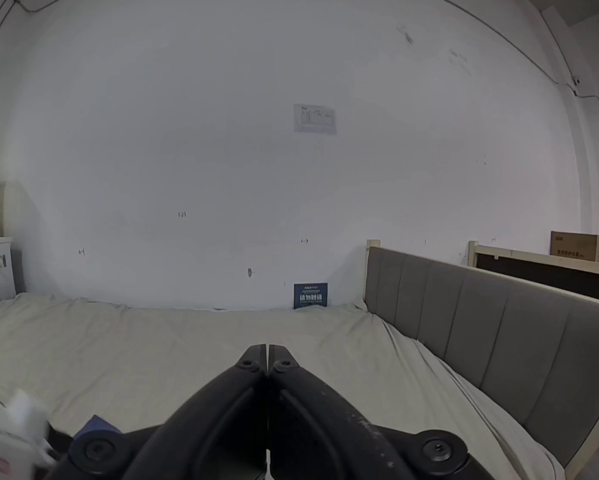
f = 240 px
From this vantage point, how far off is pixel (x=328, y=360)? 0.678m.
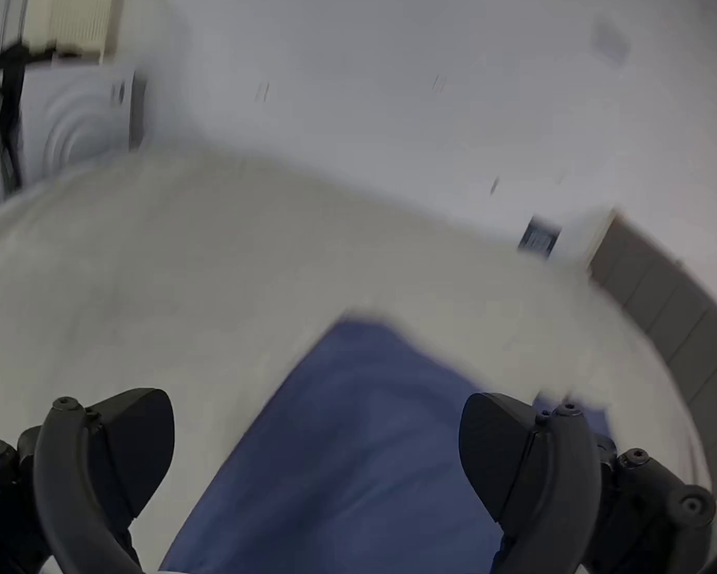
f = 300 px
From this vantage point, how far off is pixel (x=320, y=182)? 0.997m.
